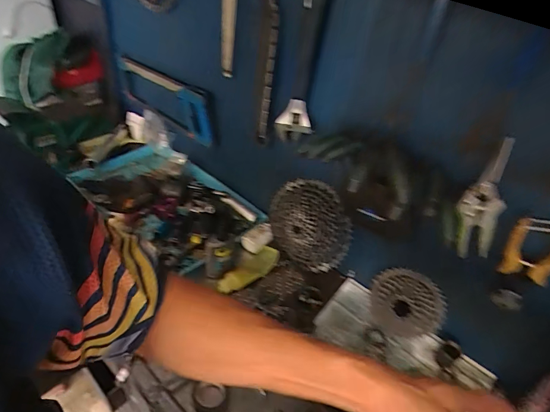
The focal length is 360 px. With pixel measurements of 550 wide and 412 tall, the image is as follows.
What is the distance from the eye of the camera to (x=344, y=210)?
708mm

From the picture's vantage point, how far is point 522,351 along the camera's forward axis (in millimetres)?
604

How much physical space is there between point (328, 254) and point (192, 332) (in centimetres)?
43.4

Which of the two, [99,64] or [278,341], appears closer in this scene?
[278,341]

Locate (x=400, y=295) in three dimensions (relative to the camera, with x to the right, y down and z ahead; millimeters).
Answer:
(225, 163, 658)

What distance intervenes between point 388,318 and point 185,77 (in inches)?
28.49

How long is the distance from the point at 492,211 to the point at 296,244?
1.204ft

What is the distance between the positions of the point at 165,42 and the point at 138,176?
0.343m

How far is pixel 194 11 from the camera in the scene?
2.112 ft

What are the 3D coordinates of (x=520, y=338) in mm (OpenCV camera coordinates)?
(400, 217, 605)

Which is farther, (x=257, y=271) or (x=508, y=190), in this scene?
(x=257, y=271)

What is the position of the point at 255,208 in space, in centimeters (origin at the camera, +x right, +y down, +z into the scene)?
(-4.9, 0.6, 90.3)

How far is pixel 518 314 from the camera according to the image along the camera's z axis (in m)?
0.603

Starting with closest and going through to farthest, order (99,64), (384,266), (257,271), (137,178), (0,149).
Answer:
(0,149) → (384,266) → (257,271) → (137,178) → (99,64)

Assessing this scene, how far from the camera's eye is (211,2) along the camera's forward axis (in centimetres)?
53.9

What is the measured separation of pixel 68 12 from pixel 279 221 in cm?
90.5

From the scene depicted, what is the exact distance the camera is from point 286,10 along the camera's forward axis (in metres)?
0.532

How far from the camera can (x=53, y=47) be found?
3.440 ft

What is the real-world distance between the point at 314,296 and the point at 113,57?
831 mm

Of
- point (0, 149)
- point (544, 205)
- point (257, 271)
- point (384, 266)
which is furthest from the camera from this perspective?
point (257, 271)

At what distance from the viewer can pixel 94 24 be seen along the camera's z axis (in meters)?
0.969

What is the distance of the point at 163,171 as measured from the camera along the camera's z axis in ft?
3.242

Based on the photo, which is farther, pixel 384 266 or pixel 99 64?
pixel 99 64
